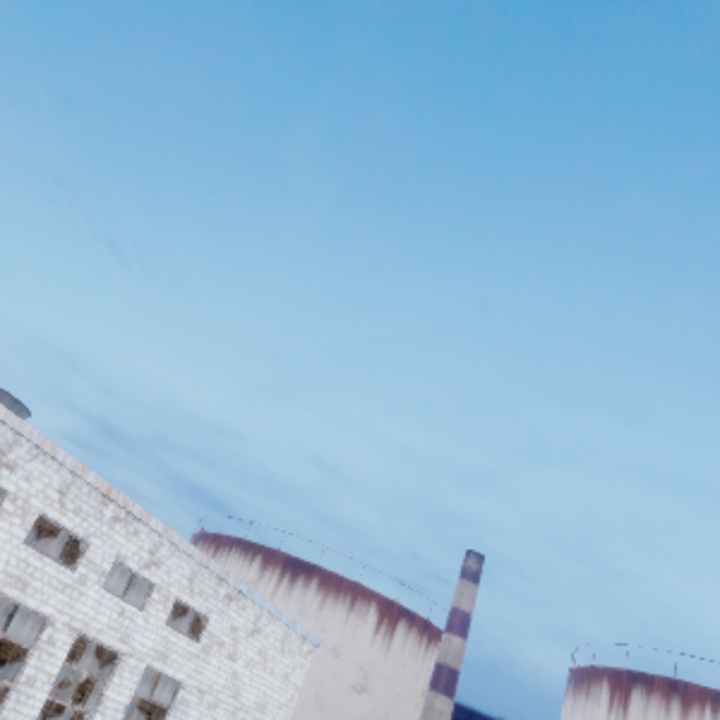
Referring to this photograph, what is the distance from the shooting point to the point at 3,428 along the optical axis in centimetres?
2453

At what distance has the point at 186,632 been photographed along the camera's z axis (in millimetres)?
36986

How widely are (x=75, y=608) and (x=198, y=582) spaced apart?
6848mm

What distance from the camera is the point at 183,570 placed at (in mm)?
33818

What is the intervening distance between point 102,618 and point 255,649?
1135cm

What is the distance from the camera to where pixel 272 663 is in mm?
41206

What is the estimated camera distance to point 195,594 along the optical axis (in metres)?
34.8

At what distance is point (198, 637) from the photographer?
35671mm

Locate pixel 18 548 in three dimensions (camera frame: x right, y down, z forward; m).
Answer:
(-11.15, 5.75, 25.97)

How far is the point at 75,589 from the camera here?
28.6 m

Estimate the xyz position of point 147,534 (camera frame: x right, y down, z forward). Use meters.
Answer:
(-8.39, 6.34, 31.45)

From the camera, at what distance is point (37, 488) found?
85.9 feet

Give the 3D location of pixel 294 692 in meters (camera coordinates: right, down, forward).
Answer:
(-3.62, 16.22, 43.50)

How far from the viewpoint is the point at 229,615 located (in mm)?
37246
